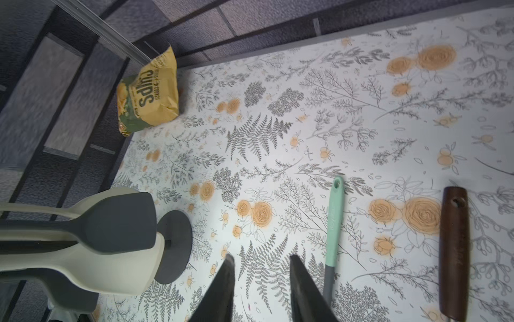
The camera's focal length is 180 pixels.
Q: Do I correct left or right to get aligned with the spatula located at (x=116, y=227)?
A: left
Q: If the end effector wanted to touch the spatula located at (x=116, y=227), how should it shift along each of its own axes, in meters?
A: left by 0.209 meters, down by 0.107 meters and forward by 0.130 meters
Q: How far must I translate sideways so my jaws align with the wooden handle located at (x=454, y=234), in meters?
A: right by 0.195 meters
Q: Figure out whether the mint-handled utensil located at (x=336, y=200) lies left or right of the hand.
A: right
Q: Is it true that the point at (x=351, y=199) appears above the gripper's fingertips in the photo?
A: yep
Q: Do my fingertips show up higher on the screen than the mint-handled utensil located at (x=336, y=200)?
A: nope
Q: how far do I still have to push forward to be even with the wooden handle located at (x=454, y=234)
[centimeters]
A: 7.1 centimeters
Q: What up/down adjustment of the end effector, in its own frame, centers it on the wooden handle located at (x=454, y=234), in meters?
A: down by 0.053 meters
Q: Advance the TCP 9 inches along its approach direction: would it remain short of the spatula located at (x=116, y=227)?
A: nope
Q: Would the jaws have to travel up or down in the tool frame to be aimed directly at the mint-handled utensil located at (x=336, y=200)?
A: down
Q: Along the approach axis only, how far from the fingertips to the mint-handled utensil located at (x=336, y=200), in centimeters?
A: 14.3 centimeters
